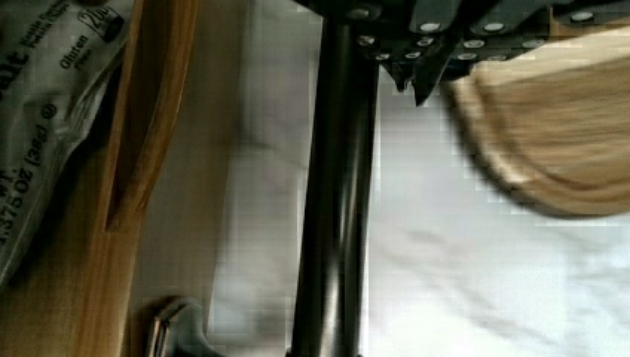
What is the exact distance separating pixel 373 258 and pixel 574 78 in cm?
13.4

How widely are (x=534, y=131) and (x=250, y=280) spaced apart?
155 millimetres

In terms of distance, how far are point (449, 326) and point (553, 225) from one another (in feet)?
0.241

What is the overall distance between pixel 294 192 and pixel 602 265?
15.7cm

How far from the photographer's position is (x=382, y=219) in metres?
0.225

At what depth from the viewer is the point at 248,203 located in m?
0.221

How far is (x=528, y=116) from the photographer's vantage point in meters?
0.226

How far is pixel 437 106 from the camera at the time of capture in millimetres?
236

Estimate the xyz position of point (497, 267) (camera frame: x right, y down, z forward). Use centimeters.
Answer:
(8.6, 4.6, 22.6)

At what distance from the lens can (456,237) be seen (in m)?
0.226

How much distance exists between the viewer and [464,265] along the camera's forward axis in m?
0.224

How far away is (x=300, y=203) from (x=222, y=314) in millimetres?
63

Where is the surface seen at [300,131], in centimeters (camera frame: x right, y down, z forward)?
(-1.0, -2.1, 22.9)

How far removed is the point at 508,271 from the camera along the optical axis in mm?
226

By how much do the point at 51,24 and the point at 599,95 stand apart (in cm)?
24.8

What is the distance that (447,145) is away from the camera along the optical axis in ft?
0.763

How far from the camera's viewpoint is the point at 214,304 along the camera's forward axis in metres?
0.213

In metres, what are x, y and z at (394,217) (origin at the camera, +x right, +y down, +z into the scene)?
(0.036, 0.022, 0.226)
